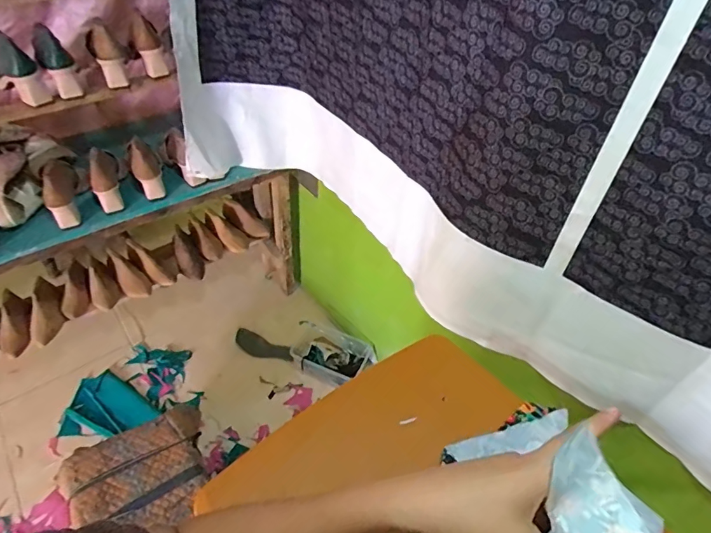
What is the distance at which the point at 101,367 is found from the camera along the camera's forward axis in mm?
1474

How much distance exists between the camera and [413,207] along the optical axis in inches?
36.03

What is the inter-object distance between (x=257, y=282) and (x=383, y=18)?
3.710 ft

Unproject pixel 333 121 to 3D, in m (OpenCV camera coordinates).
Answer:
(-0.058, -0.383, 1.206)

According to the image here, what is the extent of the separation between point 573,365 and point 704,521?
310 mm

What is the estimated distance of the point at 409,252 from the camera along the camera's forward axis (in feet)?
3.172

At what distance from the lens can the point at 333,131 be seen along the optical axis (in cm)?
120.5

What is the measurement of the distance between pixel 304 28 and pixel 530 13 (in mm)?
631

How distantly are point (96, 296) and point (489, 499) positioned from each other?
137.9 cm

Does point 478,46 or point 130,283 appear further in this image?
point 130,283

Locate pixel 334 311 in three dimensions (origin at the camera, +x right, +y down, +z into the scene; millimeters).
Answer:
(-82, 173, 1756)

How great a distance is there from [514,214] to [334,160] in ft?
2.141

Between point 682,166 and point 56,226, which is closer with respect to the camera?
point 682,166

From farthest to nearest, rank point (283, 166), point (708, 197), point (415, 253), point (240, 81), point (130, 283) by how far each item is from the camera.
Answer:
point (130, 283)
point (283, 166)
point (240, 81)
point (415, 253)
point (708, 197)

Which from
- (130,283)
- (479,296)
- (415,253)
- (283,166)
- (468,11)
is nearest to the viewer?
(468,11)

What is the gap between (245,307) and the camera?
166.4 centimetres

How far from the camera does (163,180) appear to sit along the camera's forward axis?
1.146 meters

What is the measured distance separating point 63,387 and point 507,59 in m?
1.546

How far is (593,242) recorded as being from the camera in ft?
2.128

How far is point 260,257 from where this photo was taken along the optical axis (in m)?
1.652

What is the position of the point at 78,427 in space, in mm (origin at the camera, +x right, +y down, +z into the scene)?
(-798, 465, 1313)

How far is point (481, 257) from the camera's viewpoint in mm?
787

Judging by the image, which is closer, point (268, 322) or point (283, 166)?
point (283, 166)
